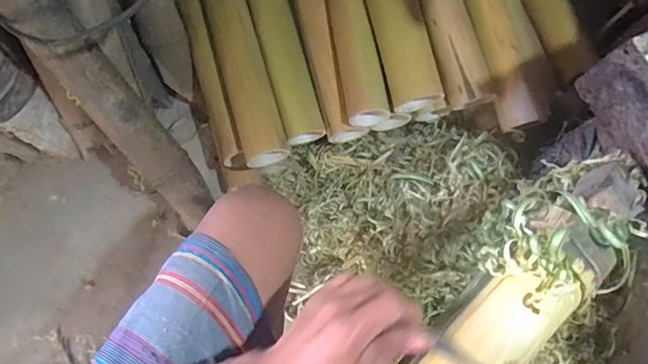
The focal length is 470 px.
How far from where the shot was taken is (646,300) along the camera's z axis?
2.921ft

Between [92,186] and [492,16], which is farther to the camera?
[92,186]

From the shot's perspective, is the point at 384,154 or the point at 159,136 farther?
the point at 384,154

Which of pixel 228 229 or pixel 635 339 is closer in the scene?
pixel 228 229

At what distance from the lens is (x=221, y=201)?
525 mm

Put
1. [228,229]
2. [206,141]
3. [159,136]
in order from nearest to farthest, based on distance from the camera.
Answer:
[228,229] → [159,136] → [206,141]

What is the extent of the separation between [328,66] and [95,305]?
0.59 metres

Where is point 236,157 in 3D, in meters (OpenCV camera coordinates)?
(-0.148, -0.043, 0.801)

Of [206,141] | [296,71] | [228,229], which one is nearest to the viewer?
[228,229]

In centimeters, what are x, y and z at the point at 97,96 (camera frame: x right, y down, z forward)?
(-32.0, -12.2, 66.5)

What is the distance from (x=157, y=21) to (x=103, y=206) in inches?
14.39

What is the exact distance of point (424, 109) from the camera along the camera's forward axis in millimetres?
771

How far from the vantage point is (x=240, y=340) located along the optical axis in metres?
0.46

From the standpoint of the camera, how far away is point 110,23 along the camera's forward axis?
2.292 ft

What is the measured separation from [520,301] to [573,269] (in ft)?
0.16

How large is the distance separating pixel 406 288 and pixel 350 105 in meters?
0.31

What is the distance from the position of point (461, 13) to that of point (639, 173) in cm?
37.7

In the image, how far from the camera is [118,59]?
73.9cm

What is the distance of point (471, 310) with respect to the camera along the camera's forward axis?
1.285 ft

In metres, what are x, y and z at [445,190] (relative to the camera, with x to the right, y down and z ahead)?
(0.191, 0.013, 0.746)

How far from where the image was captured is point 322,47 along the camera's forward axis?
2.626ft

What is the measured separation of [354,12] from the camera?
77.6 cm

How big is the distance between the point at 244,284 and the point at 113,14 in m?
0.49
